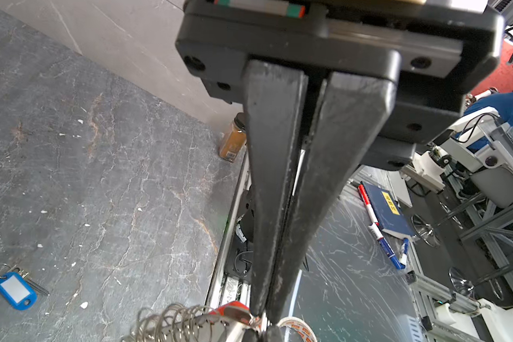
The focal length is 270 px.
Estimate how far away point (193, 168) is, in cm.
56.9
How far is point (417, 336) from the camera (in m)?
0.597
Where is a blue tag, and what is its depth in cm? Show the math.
Position in the image: (14, 287)
Opposite edges: (2, 276), (31, 306)
Size in pixels = √((31 - 2)² + (306 - 276)²) = 42 px
Real size ≈ 4.7 cm
Depth = focal length · real size / size in pixels = 270 · 4.7 / 42 = 30.2 cm
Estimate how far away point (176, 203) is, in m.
0.496
